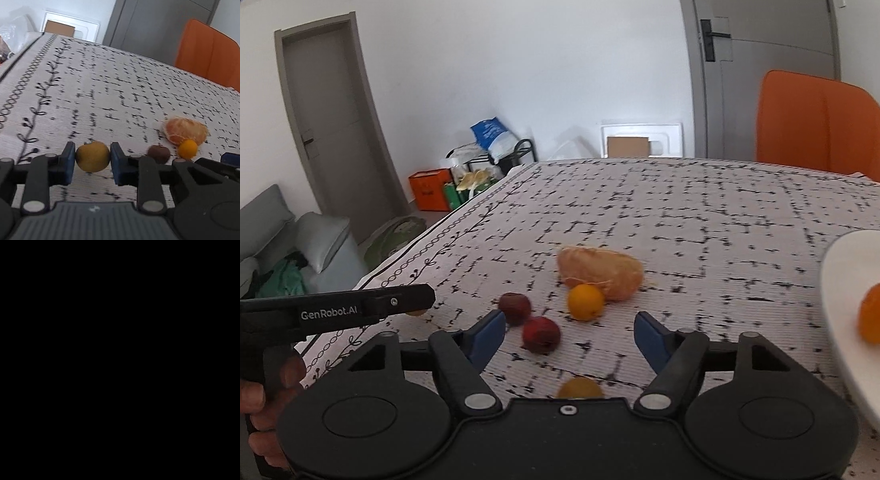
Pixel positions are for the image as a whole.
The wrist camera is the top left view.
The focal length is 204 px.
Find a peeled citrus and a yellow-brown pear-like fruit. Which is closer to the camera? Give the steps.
Peeled citrus: pixel (185, 130), depth ≈ 23.5 cm
Yellow-brown pear-like fruit: pixel (92, 156), depth ≈ 13.2 cm
Compare the depths: 13.2 < 23.5
Closer: yellow-brown pear-like fruit
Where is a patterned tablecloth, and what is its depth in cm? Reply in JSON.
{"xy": [96, 93], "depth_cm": 28.9}
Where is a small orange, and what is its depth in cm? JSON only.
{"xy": [188, 149], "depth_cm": 21.9}
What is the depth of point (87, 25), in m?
1.601
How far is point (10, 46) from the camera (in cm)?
141.9
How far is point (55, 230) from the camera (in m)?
0.048
